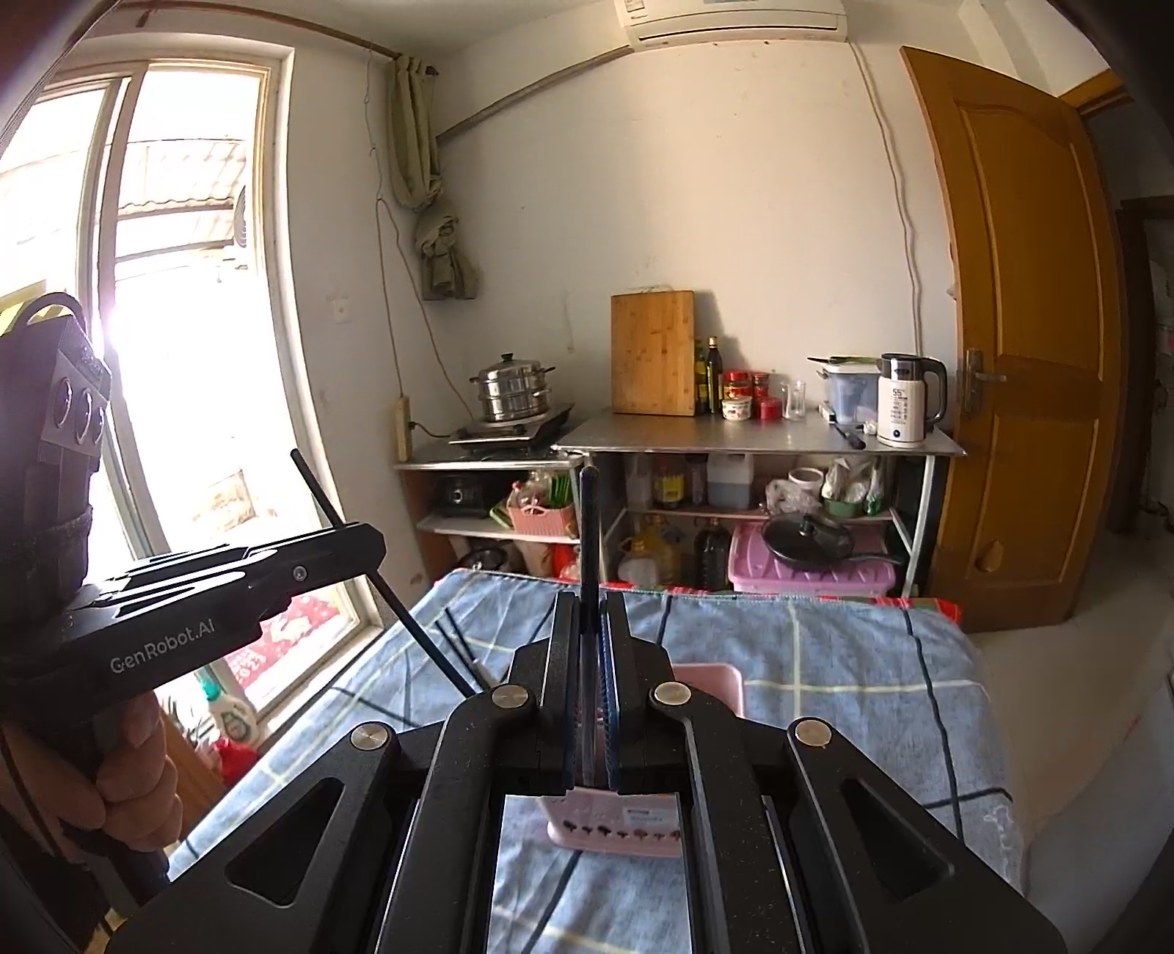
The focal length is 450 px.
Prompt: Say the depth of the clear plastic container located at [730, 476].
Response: From the viewpoint of this photo, the clear plastic container located at [730, 476] is 1.497 m away.

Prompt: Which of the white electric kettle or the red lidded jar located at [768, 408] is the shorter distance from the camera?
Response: Of the white electric kettle and the red lidded jar located at [768, 408], the shallower in depth is the white electric kettle.

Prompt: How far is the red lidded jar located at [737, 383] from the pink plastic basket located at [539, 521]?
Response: Measured in 3D, the distance from the red lidded jar located at [737, 383] to the pink plastic basket located at [539, 521] is 0.804 m.

